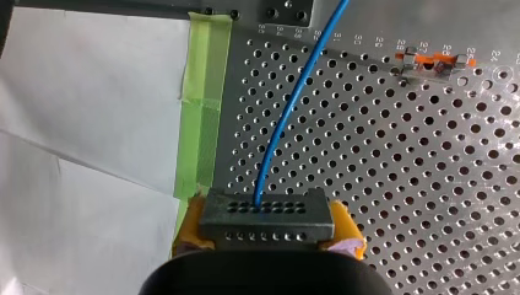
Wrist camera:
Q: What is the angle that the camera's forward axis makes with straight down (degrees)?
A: 21 deg
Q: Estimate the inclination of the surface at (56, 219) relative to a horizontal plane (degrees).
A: 6 deg
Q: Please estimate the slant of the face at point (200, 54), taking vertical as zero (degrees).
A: 90 deg
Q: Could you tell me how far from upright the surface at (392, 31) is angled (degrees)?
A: 90 deg
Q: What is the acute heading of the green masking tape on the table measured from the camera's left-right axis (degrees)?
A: 81 deg
